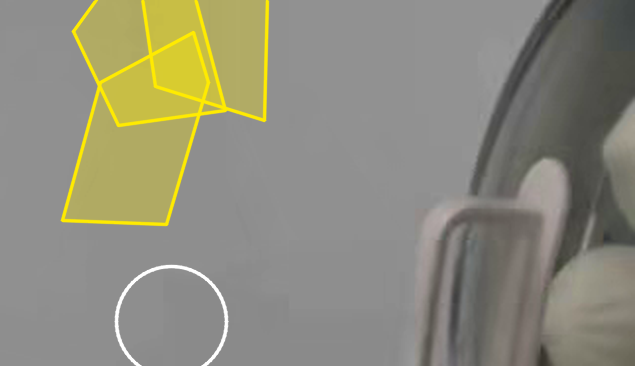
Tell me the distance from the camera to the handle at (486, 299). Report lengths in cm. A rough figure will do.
36
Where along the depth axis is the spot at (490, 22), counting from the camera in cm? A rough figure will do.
57
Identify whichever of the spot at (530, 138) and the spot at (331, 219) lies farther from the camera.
spot at (331, 219)
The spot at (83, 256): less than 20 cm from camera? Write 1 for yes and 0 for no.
0
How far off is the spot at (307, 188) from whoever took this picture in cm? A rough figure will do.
54
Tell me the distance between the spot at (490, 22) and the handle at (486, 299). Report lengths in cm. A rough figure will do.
29
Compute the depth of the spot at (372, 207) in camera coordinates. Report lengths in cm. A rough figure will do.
55
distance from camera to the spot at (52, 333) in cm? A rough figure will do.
52
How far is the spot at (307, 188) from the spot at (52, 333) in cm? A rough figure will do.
24
